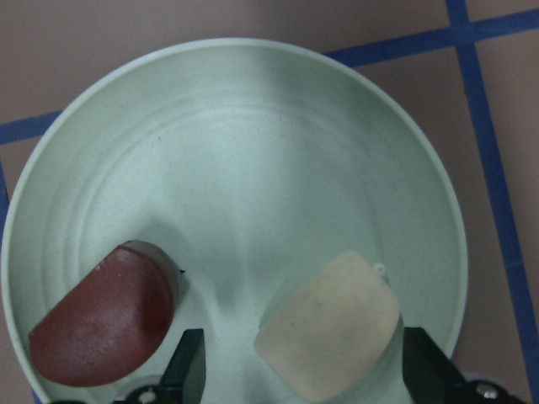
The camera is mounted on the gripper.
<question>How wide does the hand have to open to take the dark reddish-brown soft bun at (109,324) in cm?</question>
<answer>4.0 cm.</answer>
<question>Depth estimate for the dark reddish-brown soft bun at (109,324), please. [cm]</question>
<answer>15.2 cm.</answer>
